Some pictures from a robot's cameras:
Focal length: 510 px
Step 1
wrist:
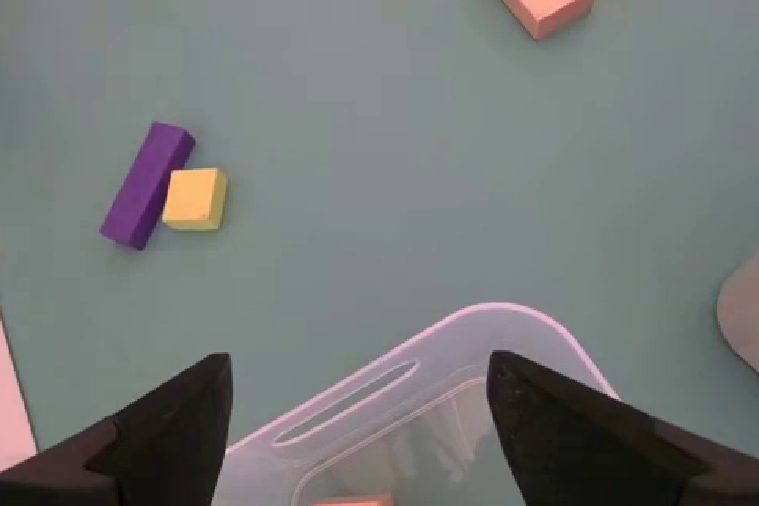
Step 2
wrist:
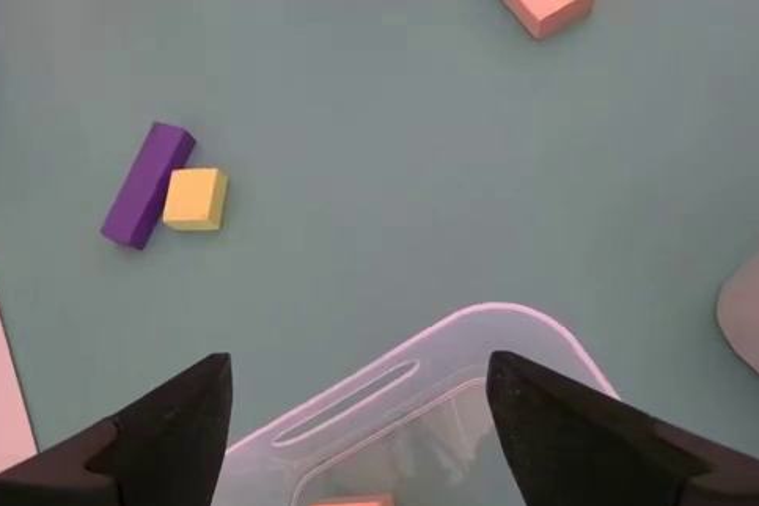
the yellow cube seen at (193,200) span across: 3.3 centimetres
